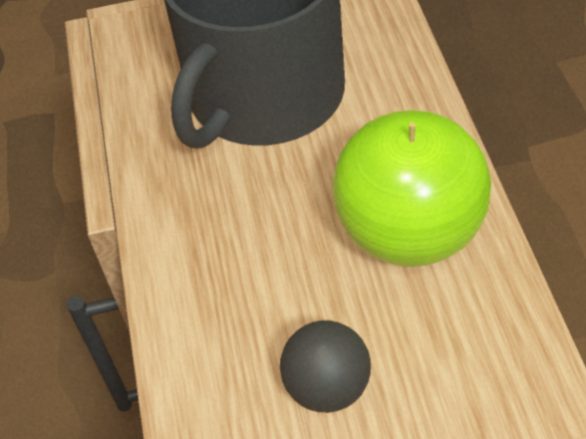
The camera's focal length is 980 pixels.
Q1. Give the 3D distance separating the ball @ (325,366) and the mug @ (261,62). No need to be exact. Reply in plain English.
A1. The estimated distance from the mug @ (261,62) to the ball @ (325,366) is 16 cm.

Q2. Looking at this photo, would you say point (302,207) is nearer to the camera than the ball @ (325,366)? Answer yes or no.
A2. no

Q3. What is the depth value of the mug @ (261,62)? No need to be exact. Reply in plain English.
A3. The range from the camera to the mug @ (261,62) is 48 cm.

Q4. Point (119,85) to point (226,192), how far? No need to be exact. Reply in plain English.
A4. distance from point (119,85) to point (226,192) is roughly 11 cm

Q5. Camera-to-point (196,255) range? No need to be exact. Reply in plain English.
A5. Point (196,255) sits 49 cm from the camera.

